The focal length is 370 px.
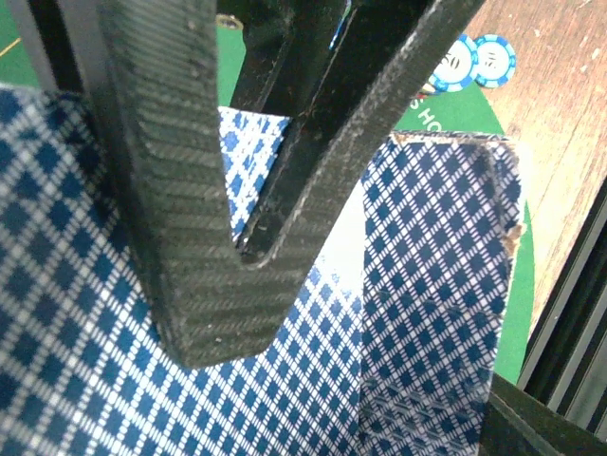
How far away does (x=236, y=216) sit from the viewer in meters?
0.054

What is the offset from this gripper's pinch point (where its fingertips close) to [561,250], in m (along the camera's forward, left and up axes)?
(0.197, -0.202, 0.020)

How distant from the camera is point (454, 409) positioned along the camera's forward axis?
0.068 metres

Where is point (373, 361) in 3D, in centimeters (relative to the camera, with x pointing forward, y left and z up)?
(7.5, -1.3, -2.6)

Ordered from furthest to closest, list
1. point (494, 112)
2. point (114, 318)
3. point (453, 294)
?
1. point (494, 112)
2. point (453, 294)
3. point (114, 318)

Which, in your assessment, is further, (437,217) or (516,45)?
(516,45)

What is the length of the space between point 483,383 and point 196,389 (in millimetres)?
48

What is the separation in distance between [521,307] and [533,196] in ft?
0.288

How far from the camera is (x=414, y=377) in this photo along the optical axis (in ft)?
0.233

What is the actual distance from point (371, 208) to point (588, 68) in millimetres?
333

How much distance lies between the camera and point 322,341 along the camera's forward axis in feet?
0.227

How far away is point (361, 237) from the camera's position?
7.3cm

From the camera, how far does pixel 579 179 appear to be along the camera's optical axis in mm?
295

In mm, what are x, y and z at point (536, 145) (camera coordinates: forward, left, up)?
(291, -181, 67)

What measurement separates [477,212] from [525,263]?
270 mm

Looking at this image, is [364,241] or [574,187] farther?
[574,187]

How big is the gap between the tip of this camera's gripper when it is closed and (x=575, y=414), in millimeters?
314

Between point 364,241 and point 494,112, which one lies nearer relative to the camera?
point 364,241

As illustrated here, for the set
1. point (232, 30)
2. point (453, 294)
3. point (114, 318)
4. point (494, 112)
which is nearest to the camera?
point (114, 318)

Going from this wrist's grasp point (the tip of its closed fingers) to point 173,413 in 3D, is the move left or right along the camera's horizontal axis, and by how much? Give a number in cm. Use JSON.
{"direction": "left", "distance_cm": 1.9}

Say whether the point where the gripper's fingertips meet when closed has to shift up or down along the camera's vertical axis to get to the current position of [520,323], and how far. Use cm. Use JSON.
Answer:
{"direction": "down", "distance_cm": 3.7}

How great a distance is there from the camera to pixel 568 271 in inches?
12.12

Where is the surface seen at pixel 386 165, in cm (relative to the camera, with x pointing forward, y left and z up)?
(6.9, -1.5, 1.2)

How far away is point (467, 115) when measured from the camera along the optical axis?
28.2 centimetres

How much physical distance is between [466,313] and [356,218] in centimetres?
2.6

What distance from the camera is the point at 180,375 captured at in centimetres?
5.1
